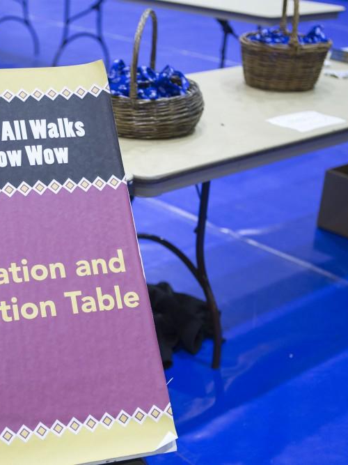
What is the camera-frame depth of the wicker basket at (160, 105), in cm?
183.1
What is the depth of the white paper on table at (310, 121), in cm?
206.8
